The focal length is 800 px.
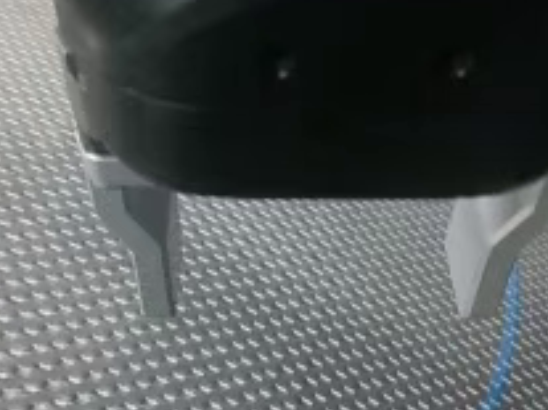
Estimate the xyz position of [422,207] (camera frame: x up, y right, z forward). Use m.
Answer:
(-0.003, 0.151, 0.822)

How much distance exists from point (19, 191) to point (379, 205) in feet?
1.147

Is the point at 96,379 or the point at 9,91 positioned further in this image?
the point at 9,91

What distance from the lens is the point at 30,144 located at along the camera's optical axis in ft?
2.169

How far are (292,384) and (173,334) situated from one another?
94 mm

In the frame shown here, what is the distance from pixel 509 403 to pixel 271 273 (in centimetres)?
22.1

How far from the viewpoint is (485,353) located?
68.8 cm

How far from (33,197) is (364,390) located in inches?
11.50

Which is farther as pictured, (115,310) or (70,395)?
(115,310)

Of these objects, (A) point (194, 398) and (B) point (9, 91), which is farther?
(B) point (9, 91)

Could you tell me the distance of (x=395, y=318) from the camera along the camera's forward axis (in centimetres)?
67.6

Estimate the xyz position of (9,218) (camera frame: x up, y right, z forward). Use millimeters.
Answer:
(-10, -195, 589)

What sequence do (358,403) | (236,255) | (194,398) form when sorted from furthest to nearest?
(236,255), (358,403), (194,398)

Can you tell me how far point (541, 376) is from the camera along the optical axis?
0.692m

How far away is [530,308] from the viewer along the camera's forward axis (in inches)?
30.06

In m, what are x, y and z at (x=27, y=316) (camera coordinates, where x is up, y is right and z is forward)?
(-0.074, -0.164, 0.530)

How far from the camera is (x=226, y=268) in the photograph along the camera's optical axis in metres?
0.642

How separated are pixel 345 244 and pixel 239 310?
153 mm

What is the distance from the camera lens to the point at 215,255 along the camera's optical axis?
648mm

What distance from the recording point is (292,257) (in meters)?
0.684

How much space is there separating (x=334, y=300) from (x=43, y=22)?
40.2 cm

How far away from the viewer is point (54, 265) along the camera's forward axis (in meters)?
0.572

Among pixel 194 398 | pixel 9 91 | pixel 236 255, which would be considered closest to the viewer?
pixel 194 398
